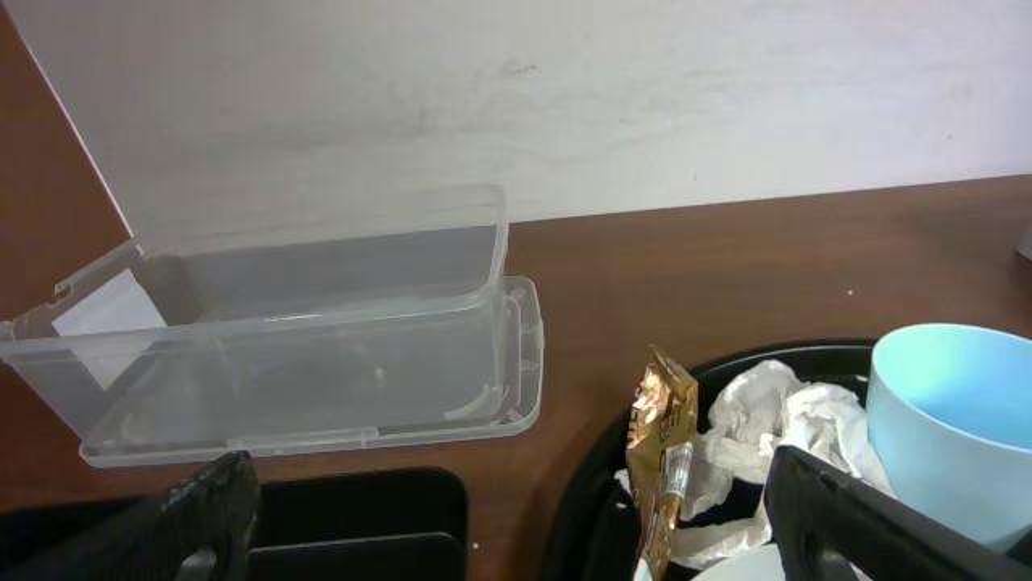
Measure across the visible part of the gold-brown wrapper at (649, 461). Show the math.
Actual span ≈ 3.1 cm
Endpoints: (625, 457), (689, 469)
Apparent span = sqrt((689 - 625)^2 + (469 - 457)^2) = 65 px
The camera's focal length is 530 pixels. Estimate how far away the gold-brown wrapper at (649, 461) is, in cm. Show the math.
Depth = focal length * actual span / apparent span = 530 * 3.1 / 65 = 25.3 cm
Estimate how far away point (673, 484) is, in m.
0.253
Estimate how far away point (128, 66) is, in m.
0.565
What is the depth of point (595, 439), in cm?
32.5
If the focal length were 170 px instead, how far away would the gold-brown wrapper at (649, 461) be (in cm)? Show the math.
Depth = focal length * actual span / apparent span = 170 * 3.1 / 65 = 8.1 cm
